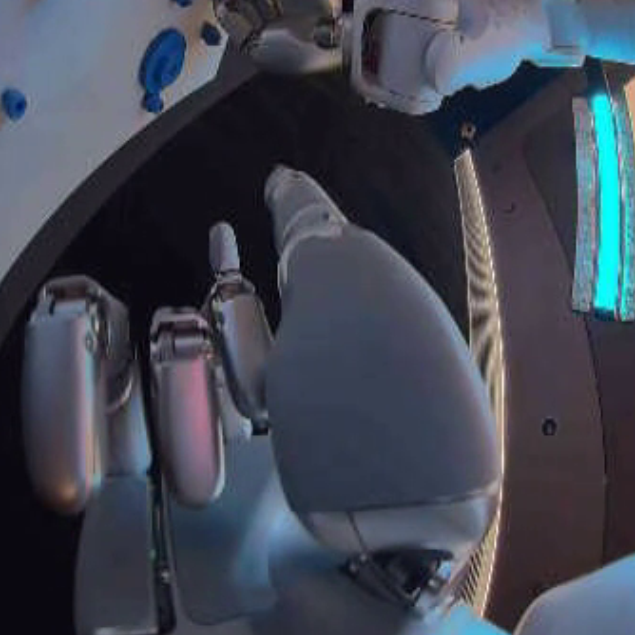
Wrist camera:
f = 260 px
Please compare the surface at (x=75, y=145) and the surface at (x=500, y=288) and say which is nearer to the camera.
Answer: surface at (x=75, y=145)
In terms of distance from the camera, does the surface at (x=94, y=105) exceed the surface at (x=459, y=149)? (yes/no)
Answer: no
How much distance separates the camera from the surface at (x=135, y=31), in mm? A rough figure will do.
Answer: 124
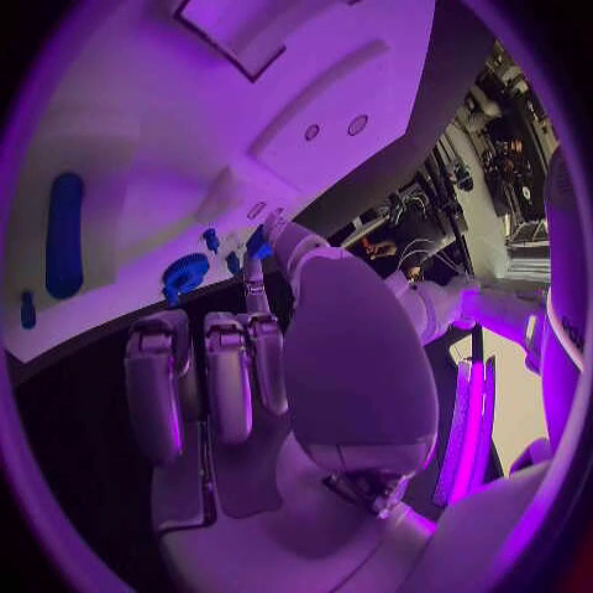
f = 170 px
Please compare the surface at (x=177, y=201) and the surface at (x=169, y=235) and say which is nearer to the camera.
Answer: surface at (x=177, y=201)
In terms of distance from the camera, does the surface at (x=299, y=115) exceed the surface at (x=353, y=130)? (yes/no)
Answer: no
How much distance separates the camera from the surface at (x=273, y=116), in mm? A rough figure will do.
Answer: 83
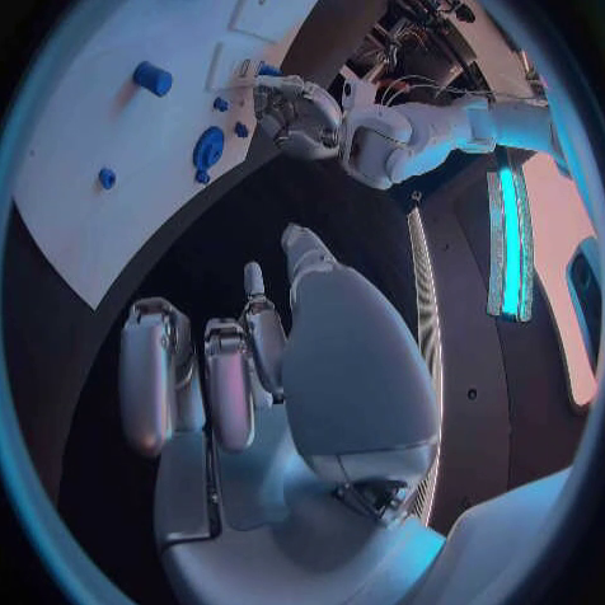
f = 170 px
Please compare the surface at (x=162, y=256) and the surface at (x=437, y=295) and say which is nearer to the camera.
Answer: surface at (x=162, y=256)
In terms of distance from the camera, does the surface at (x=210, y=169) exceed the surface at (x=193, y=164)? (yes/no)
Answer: yes
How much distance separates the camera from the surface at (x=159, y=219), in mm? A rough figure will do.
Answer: 198
